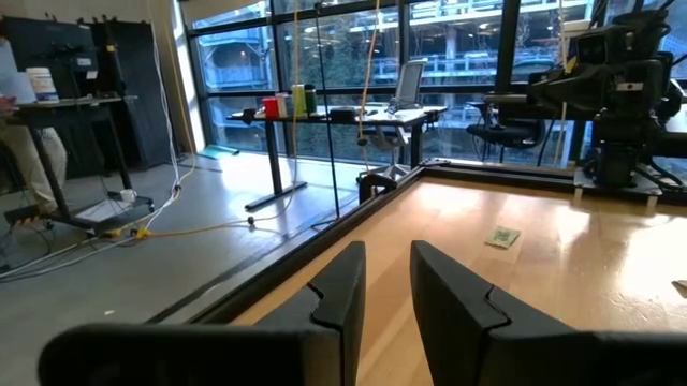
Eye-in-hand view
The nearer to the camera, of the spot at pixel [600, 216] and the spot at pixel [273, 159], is the spot at pixel [600, 216].
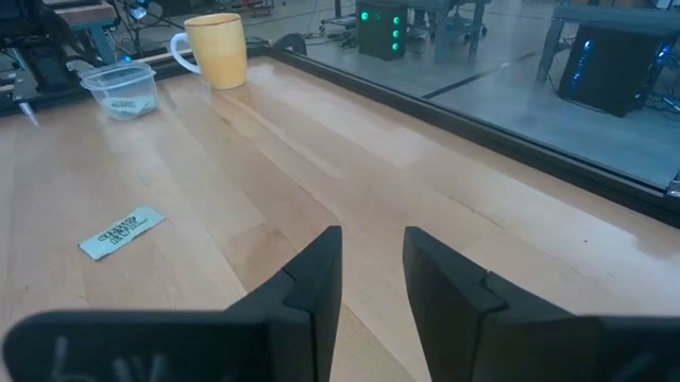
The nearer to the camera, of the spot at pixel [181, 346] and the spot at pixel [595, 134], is the spot at pixel [181, 346].
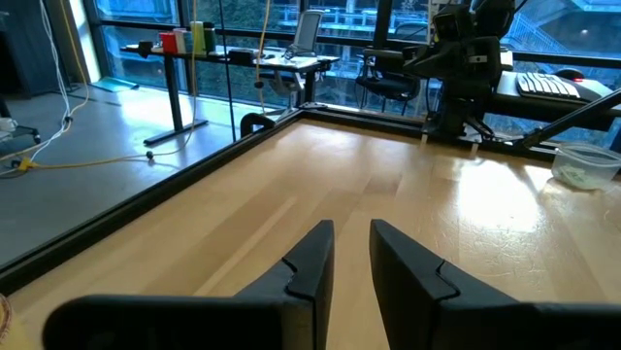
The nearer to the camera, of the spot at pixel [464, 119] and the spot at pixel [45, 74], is the spot at pixel [464, 119].
